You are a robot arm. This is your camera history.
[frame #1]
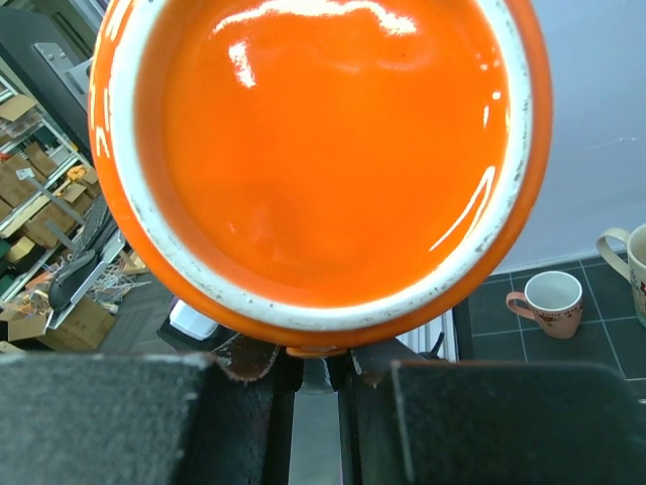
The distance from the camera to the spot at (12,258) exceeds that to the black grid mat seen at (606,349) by 104 inches.
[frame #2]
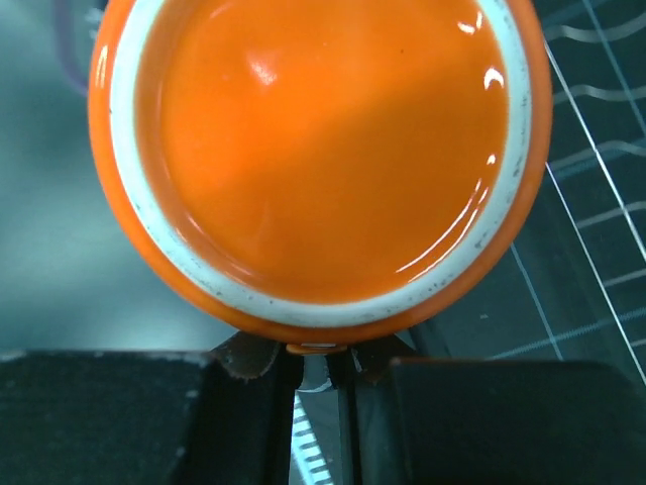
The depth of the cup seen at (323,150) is 3 inches.
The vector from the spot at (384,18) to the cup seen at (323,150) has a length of 1 inch.
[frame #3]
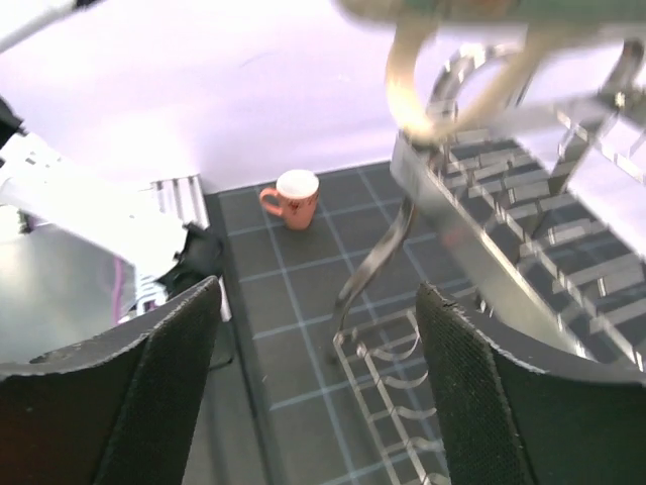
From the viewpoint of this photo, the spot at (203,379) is 5 inches away.
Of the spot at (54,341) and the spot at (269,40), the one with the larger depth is the spot at (269,40).
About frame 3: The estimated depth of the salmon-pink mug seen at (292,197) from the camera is 25 inches.
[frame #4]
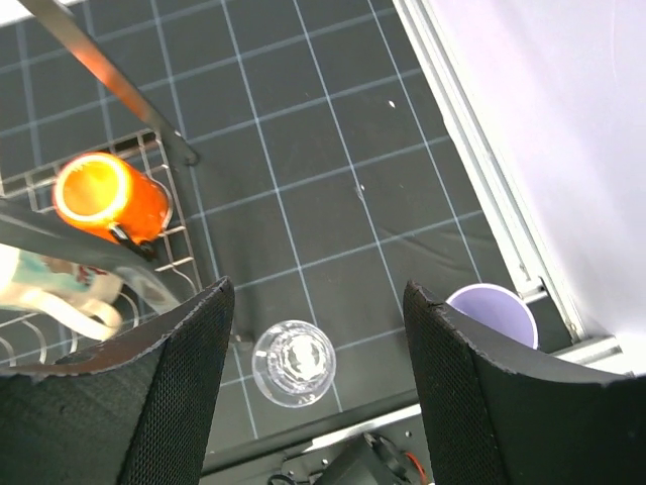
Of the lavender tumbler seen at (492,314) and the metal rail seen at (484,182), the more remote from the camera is the metal rail.
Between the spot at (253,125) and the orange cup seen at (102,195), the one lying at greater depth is the spot at (253,125).
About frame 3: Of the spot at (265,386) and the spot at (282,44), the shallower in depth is the spot at (265,386).
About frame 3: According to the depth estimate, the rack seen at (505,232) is 28 inches from the camera.
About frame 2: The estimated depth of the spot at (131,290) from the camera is 14 inches.
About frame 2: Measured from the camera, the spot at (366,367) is 3 inches away.
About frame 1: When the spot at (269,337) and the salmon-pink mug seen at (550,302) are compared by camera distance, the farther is the salmon-pink mug seen at (550,302).
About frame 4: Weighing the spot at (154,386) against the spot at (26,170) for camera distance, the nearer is the spot at (154,386).
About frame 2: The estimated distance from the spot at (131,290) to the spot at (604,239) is 15 inches.
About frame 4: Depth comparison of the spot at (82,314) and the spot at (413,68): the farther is the spot at (413,68).
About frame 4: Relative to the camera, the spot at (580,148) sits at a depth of 16 inches.
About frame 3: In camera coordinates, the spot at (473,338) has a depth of 4 inches.
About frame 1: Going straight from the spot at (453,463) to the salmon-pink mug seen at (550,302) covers 24 inches.
